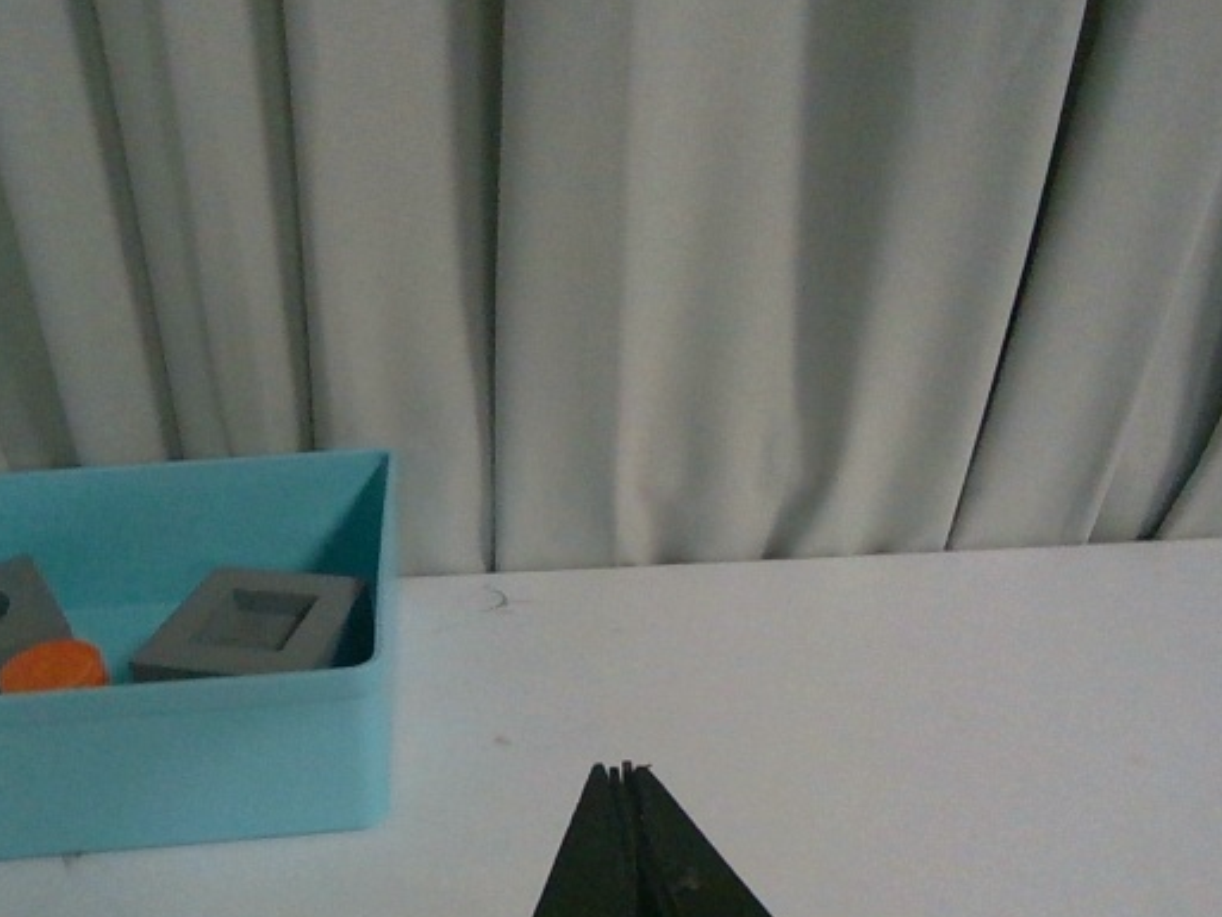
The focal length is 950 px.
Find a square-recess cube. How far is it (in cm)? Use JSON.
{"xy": [248, 620], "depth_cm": 48.7}
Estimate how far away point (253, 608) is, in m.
0.494
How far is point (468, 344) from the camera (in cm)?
57.4
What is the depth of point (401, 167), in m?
0.509
